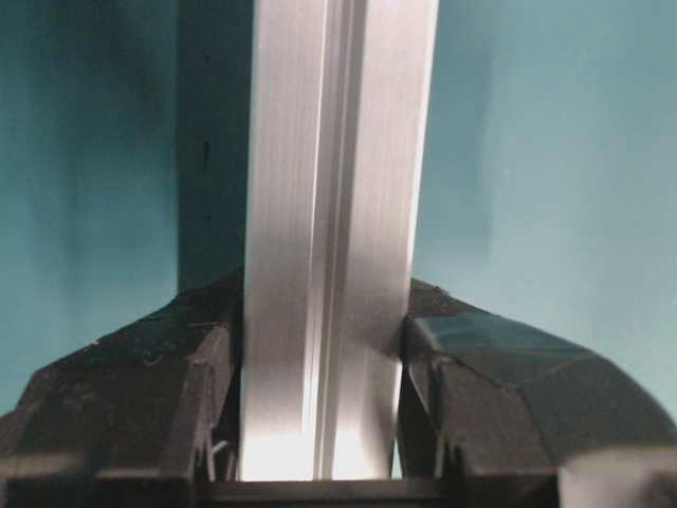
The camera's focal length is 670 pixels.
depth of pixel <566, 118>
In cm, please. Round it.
17

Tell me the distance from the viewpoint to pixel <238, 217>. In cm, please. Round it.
17

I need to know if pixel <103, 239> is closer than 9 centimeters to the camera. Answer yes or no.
no

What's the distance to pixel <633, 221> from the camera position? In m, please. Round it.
0.18

